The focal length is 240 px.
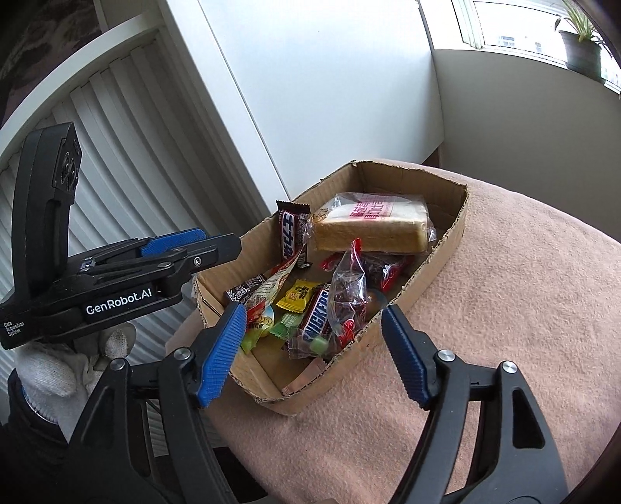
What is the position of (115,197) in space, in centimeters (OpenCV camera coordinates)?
(-31.5, -7.7, 28.1)

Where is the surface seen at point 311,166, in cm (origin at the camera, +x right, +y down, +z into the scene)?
(-0.1, -11.5, 34.0)

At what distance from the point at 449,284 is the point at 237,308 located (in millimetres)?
186

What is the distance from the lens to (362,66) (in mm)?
331

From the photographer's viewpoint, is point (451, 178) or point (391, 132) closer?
point (451, 178)

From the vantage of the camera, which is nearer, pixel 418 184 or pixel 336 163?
pixel 418 184

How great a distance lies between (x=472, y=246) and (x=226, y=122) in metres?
0.298

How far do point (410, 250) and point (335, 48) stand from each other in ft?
1.091

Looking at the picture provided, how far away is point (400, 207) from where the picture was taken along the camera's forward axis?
8.56 inches

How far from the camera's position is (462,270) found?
19.9 centimetres

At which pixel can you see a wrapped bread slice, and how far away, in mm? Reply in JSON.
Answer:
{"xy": [369, 229], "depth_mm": 205}

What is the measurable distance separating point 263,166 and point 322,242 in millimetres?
130

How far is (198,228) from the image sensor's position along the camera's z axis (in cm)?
38.3

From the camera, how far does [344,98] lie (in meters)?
0.334

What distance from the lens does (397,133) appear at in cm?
46.0

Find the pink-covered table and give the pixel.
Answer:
(523, 310)

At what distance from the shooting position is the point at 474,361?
0.138 meters

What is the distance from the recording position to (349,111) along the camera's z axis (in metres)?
0.351

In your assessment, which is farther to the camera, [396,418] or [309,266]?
[309,266]
